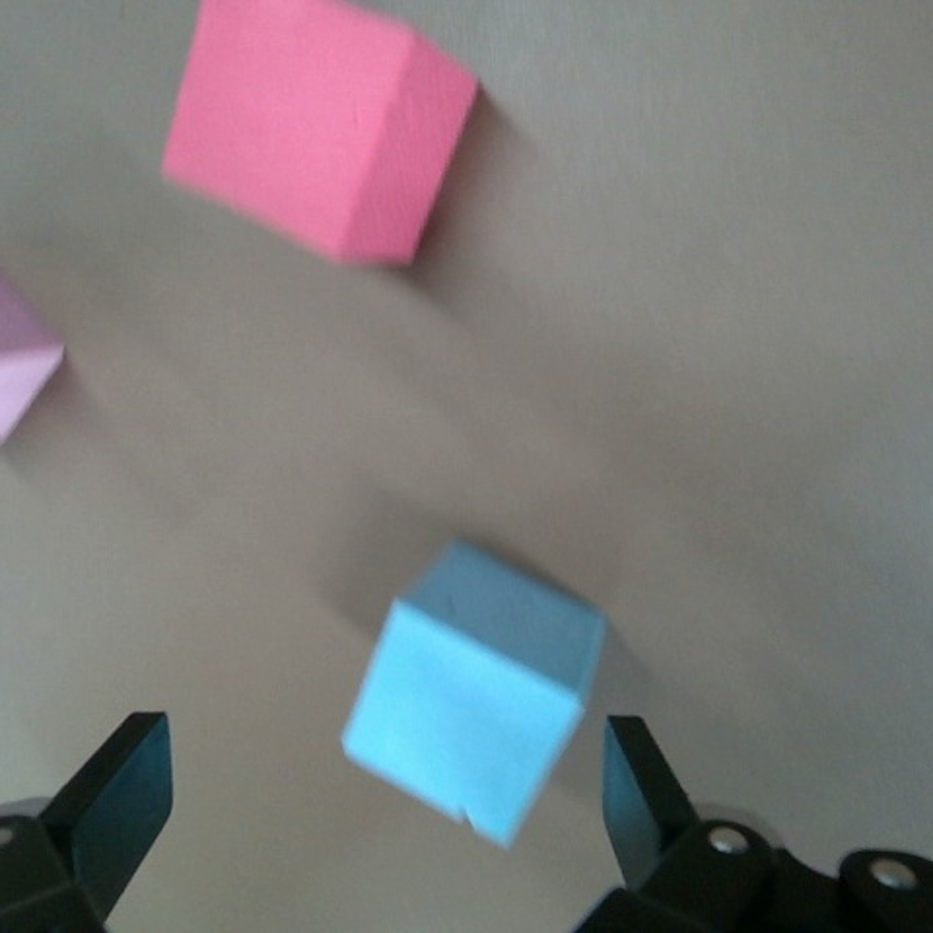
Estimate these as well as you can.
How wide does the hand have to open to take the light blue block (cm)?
6.3 cm
